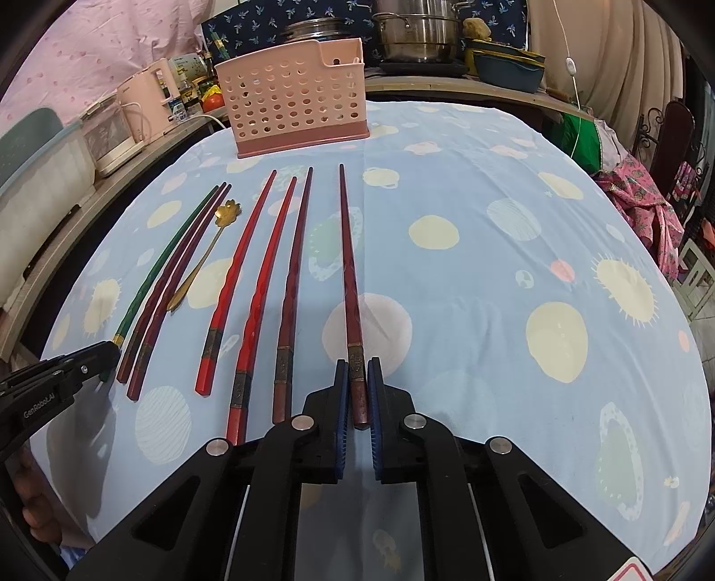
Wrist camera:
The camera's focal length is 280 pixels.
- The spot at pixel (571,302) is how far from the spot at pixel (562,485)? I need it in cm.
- 10.8 centimetres
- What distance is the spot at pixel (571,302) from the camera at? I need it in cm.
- 13.4 centimetres
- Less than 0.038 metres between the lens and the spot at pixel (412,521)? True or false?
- false
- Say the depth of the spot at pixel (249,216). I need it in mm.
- 220 millimetres
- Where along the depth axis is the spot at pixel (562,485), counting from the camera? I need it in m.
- 0.077 metres
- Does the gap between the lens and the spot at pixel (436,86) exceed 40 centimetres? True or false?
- true
